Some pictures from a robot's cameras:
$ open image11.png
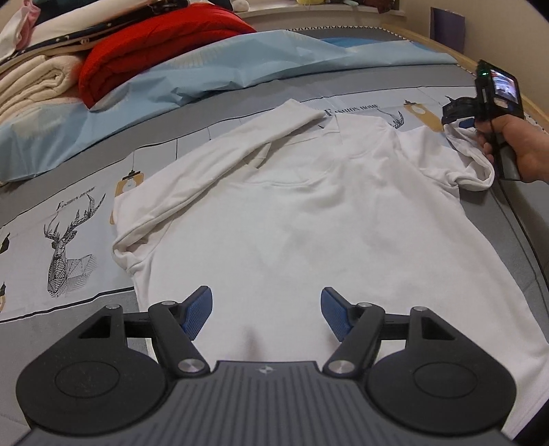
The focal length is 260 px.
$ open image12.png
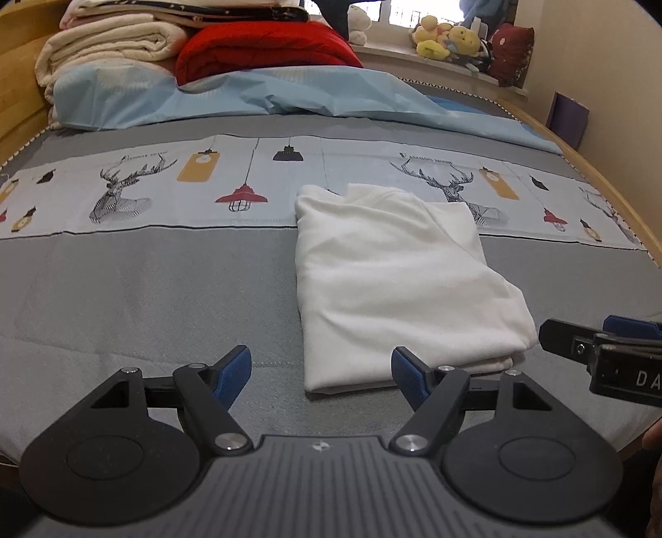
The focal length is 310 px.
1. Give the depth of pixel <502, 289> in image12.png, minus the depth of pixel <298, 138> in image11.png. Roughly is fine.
-118 millimetres
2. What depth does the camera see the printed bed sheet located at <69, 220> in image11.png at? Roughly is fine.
397 millimetres
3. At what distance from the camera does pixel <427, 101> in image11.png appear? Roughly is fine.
478 millimetres
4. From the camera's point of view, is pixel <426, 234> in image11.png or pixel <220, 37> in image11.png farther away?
pixel <220, 37> in image11.png
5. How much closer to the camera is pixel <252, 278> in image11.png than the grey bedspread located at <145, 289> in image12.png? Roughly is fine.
47 millimetres
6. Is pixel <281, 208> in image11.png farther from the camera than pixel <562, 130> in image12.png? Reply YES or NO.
NO
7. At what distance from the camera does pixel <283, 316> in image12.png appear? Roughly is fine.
315 millimetres
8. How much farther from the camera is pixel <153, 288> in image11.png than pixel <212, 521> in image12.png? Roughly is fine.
250 millimetres
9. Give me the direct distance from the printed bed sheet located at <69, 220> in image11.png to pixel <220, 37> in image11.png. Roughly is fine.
600 millimetres
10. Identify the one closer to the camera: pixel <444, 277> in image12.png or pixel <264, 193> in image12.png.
pixel <444, 277> in image12.png
